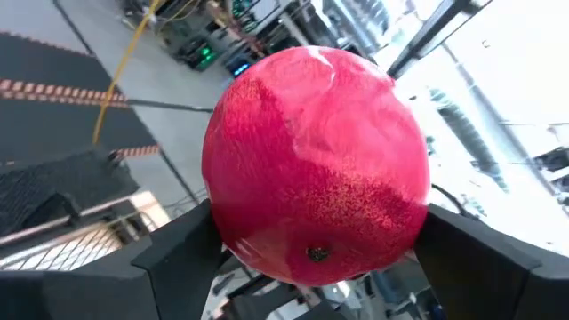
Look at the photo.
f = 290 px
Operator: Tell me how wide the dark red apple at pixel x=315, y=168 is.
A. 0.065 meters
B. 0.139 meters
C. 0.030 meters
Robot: A. 0.065 meters
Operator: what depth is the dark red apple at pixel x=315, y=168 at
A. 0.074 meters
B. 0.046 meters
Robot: A. 0.074 meters
